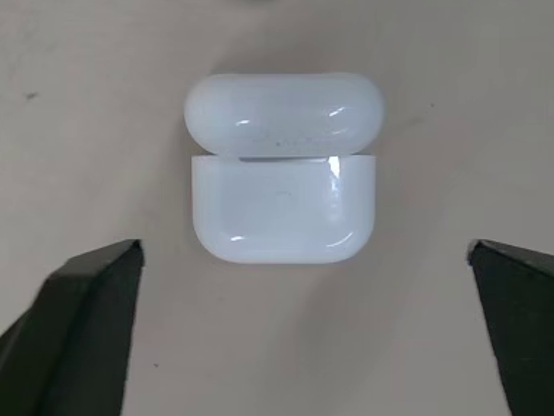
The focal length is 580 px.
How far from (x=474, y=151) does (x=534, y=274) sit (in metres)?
0.069

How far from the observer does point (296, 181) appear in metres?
0.132

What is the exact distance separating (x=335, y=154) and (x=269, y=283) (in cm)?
4.1

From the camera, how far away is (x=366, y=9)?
14.7 centimetres

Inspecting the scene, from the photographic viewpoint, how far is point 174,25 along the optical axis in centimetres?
15.0

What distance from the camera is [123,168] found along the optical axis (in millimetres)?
152

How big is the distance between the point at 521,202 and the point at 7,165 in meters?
0.136

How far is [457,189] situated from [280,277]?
0.051 m

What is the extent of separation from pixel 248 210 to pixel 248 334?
0.122 ft

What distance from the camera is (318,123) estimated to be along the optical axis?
0.421 feet

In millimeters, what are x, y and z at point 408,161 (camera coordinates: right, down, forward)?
(33, -12, 149)

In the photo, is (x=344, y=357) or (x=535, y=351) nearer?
(x=535, y=351)

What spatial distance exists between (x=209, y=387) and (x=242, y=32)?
9.3cm

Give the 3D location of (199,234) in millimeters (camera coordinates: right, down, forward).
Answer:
(-19, 7, 142)

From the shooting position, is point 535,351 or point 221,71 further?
point 221,71

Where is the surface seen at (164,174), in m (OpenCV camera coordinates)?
(-0.030, -0.009, 0.152)

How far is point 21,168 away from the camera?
15.3cm

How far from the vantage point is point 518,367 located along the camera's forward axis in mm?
86

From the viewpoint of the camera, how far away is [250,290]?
151 mm

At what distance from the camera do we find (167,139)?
0.152 meters
